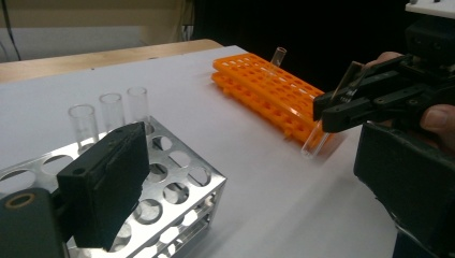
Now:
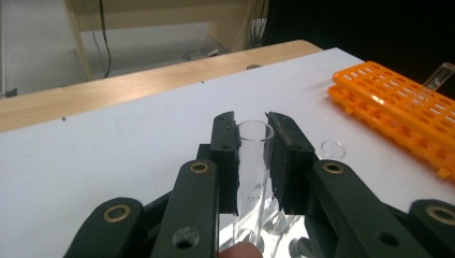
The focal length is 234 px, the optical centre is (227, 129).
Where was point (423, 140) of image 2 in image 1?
[277, 110]
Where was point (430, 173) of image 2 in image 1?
[282, 136]
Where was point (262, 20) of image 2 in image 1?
[191, 27]
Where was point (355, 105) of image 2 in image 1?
[231, 87]
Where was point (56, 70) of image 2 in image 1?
out of view
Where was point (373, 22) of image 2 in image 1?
[281, 29]
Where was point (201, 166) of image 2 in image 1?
on the gripper
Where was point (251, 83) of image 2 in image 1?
[144, 71]
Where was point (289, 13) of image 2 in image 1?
[213, 20]
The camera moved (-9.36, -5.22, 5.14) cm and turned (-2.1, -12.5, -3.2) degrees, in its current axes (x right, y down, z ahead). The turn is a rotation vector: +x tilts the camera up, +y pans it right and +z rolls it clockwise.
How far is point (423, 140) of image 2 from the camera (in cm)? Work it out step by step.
Match in image 1: (277, 110)
Lens distortion: small
With the camera's turn undone = (277, 110) rotated by (2.1, 12.5, 3.2) degrees = (336, 104)
Shift in x = 336 − 423 = -87 px
Pixels from centre = 336 − 227 = 109 px
Depth = (focal length × move right − pixels from centre × move ahead) ÷ shift = (234 × (-9.36) − 109 × 5.14) ÷ (-87) = (-2190.24 − 560.26) ÷ (-87) = -2750.5 ÷ (-87) = 31.6 cm
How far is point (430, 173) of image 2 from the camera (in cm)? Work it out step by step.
Match in image 1: (282, 136)
Lens distortion: small
With the camera's turn undone = (282, 136) rotated by (2.1, 12.5, 3.2) degrees = (339, 132)
Shift in x = 339 − 430 = -91 px
Pixels from centre = 339 − 227 = 112 px
Depth = (focal length × move right − pixels from centre × move ahead) ÷ shift = (234 × (-9.36) − 112 × 5.14) ÷ (-91) = (-2190.24 − 575.68) ÷ (-91) = -2765.92 ÷ (-91) = 30.4 cm
